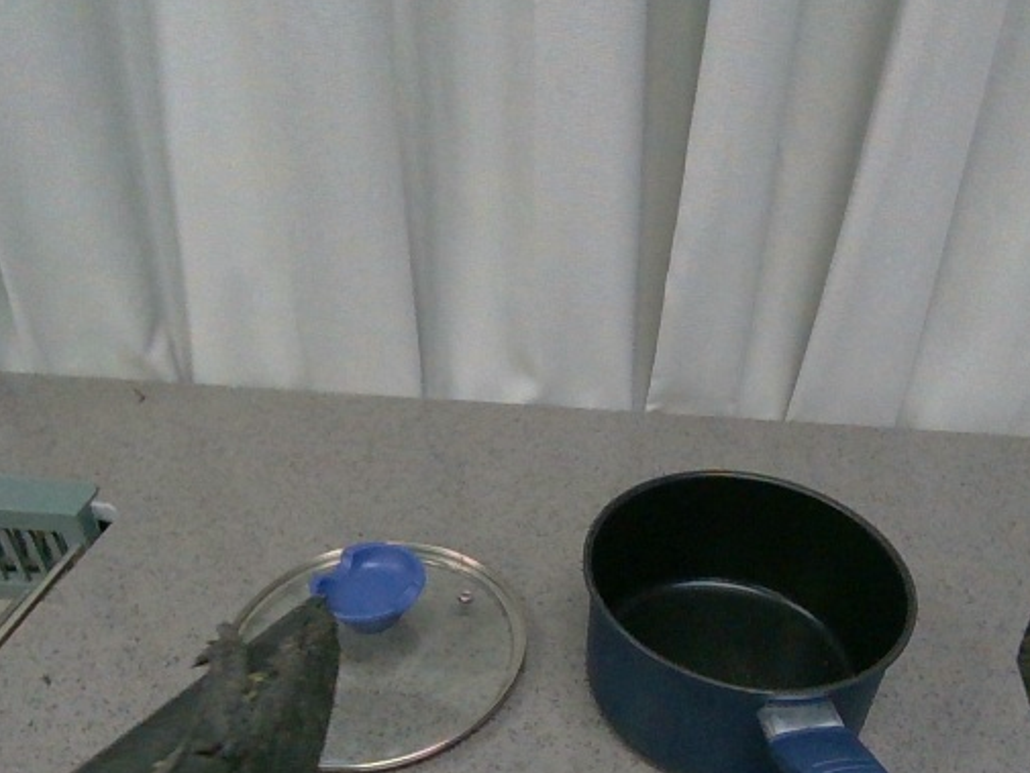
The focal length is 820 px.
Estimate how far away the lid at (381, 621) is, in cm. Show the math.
Actual size ≈ 12.5 cm
Edges: (340, 551), (452, 743)
Apparent size = √((452 − 340)² + (743 − 551)²) = 222 px
Depth = focal length × actual size ÷ apparent size = 820 × 12.5 ÷ 222 = 46.2 cm
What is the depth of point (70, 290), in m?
0.673
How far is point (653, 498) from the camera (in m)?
0.476
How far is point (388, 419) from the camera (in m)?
0.686
